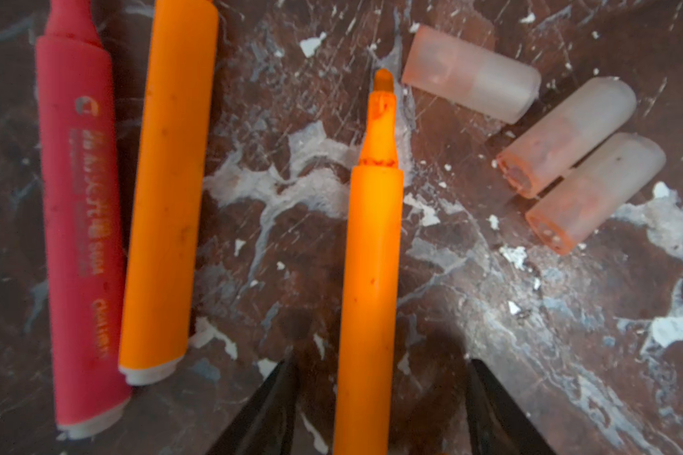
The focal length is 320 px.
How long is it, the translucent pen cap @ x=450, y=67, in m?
Approximately 0.035 m
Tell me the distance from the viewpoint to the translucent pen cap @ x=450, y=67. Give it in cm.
Approximately 8.7 cm
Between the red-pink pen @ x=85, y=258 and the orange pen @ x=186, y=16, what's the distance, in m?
Approximately 0.066 m
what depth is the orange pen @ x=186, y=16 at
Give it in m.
Approximately 0.084 m
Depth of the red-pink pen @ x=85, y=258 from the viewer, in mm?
Approximately 85 mm
